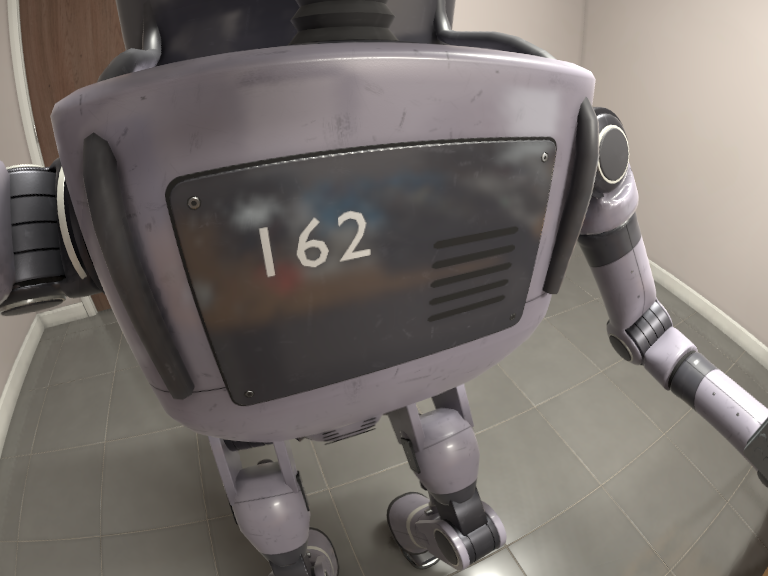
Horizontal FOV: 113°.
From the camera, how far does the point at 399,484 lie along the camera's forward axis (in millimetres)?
1109

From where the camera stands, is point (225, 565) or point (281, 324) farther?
point (225, 565)

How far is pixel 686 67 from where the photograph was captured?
1447 millimetres

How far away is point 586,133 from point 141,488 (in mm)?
1467

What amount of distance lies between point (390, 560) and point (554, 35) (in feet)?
9.255

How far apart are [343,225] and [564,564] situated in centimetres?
118.5

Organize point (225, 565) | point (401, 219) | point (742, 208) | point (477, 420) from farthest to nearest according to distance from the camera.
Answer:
point (742, 208)
point (477, 420)
point (225, 565)
point (401, 219)

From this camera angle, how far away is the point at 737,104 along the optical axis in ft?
4.083

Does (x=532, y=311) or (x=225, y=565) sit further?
(x=225, y=565)

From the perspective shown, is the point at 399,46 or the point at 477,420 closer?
the point at 399,46

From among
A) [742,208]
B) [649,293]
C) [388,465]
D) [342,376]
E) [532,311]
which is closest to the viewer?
[342,376]

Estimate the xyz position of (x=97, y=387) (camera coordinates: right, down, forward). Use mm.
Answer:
(-1272, 442, 1360)

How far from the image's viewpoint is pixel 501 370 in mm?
1512

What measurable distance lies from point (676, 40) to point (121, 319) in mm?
2601

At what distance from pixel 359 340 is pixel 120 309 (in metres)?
0.142

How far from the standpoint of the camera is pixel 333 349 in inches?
9.13

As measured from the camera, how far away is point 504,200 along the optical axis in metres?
0.223

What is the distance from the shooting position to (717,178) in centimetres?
150.3

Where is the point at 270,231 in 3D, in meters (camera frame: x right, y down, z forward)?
(-0.053, -0.027, 0.176)

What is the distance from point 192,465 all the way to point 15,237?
1228 mm

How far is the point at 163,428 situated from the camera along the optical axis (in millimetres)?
1234

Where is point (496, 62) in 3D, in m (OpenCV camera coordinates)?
(0.059, -0.118, 0.174)

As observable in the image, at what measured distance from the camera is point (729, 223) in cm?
149.8
